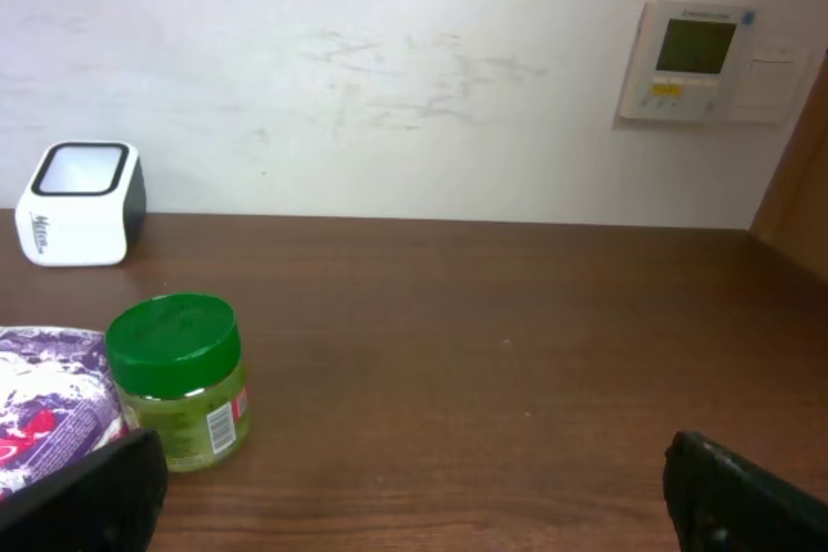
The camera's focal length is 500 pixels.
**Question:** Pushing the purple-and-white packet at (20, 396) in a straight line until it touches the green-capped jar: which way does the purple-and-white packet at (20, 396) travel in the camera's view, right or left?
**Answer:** Right.

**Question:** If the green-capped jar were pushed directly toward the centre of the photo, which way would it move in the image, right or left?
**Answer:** Right.

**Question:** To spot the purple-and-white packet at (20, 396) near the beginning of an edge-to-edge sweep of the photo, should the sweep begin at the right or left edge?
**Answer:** Left.

